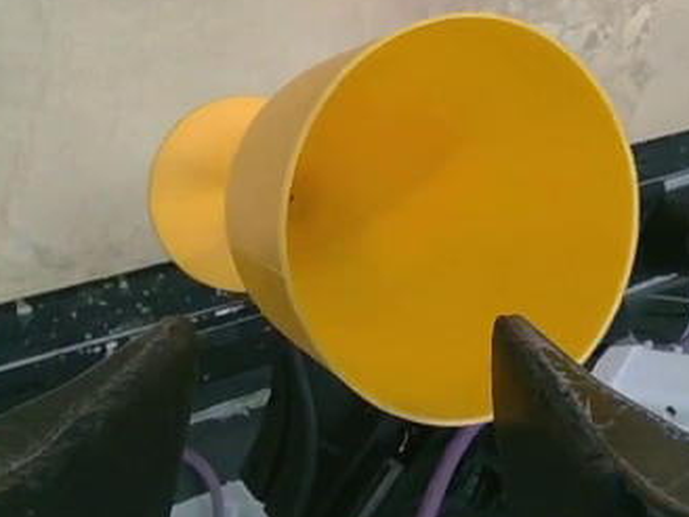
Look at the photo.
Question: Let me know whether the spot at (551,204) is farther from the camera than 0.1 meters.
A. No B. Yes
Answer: B

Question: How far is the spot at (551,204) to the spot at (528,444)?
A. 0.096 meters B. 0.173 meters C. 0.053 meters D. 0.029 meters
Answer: A

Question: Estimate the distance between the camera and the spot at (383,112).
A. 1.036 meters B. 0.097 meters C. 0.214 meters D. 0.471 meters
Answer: C

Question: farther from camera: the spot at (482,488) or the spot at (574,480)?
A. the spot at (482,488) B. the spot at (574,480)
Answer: A

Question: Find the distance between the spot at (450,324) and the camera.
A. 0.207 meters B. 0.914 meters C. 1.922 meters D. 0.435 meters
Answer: A

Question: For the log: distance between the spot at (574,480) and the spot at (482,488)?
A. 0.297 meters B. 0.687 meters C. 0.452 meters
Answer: A

